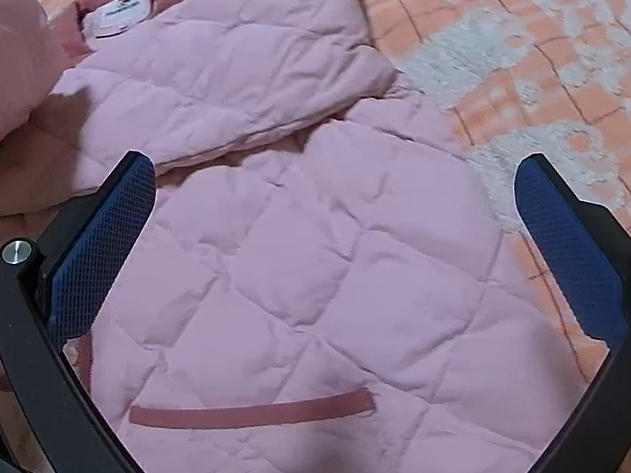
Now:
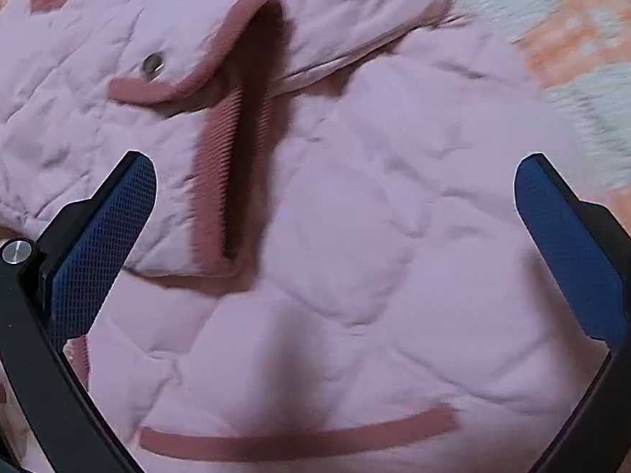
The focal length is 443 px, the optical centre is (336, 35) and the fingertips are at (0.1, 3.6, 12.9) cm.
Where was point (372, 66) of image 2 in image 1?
[326, 129]
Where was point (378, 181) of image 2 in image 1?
[325, 217]
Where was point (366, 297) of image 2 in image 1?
[309, 303]
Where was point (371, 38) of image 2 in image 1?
[324, 106]
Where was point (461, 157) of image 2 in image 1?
[386, 201]
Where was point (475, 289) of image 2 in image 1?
[390, 299]
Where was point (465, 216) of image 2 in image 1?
[386, 245]
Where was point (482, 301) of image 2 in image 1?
[395, 309]
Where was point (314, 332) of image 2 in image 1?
[268, 329]
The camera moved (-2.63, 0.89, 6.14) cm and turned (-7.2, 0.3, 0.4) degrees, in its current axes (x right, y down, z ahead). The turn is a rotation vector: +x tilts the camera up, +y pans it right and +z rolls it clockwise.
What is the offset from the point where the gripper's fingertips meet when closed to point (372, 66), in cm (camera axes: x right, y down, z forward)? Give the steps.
Same point in image 1: (326, 129)
Lens distortion: small
With the camera's turn undone = (326, 129) rotated by (7.2, -0.3, -0.4) degrees = (324, 72)
Parallax in x = 324 − 372 = -48 px
Pixels from centre = 324 − 336 = -12 px
Depth = (focal length × move right − pixels from centre × move ahead) ÷ parallax = (443 × (-2.63) − (-12) × 6.14) ÷ (-48) = (-1165.09 − (-73.68)) ÷ (-48) = -1091.41 ÷ (-48) = 22.7 cm
Right of the camera = (x − centre x) × depth ÷ focal length = (372 − 336) × 22.7 ÷ 443 = 1.8 cm
Down from the camera = (y − centre y) × depth ÷ focal length = (66 − 35) × 22.7 ÷ 443 = 1.6 cm
Offset = (right, down, depth) − fingertips = (1.8, 1.6, 22.7) − (0.1, 3.6, 12.9) = (1.7, -2.0, 9.8) cm
Between the fingers? no
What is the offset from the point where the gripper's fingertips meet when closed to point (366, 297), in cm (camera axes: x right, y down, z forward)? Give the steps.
Same point in image 1: (309, 303)
Lens distortion: too large to triangulate
Depth ≈ 15.4 cm
Right of the camera ≈ 1.2 cm
Down from the camera ≈ 10.5 cm
Offset = (right, down, depth) − fingertips = (1.2, 10.5, 15.4) − (0.1, 3.6, 12.9) = (1.1, 6.9, 2.5) cm
Between the fingers? no
